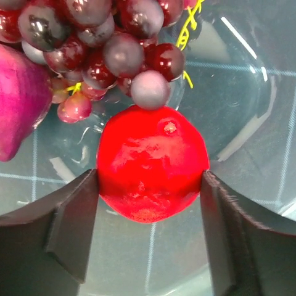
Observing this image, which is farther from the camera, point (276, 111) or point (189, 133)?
point (276, 111)

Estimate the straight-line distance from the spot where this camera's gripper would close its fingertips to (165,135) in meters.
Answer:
0.034

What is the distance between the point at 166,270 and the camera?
215 mm

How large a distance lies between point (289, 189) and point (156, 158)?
140 mm

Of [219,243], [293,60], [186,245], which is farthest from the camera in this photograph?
[186,245]

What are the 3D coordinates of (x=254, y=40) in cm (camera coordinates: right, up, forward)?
(8.4, 8.4, 18.7)

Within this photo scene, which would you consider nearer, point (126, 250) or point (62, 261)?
point (62, 261)

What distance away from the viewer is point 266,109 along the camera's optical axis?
19.3cm

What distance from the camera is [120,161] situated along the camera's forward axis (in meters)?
0.128

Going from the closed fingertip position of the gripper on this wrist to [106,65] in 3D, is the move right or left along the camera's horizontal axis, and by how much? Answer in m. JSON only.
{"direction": "left", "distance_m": 0.021}

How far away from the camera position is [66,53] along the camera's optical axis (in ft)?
0.382

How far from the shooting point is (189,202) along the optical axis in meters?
0.140

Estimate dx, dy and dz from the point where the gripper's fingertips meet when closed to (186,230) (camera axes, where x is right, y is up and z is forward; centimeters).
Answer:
(3.3, -5.4, 6.0)

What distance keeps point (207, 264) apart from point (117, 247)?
0.266 feet

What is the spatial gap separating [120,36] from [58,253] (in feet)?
0.311

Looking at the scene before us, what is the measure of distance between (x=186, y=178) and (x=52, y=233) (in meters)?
0.073

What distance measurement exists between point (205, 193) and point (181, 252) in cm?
10.7

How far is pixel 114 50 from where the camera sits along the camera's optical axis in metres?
0.113

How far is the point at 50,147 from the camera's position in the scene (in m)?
0.207

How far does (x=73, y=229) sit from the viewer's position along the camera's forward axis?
0.317 ft

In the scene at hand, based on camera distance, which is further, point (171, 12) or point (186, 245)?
point (186, 245)

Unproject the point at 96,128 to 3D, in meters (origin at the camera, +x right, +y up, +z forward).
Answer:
(-0.042, 0.016, 0.203)

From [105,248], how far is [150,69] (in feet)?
0.542

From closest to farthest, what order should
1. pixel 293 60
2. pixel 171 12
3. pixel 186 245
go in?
pixel 171 12, pixel 293 60, pixel 186 245

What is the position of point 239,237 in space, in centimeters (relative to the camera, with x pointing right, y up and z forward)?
(3.0, -3.0, 7.8)

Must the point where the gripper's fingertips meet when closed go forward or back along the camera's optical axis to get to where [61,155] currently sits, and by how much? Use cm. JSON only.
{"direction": "forward", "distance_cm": 5.8}

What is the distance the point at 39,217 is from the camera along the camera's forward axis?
0.073 m
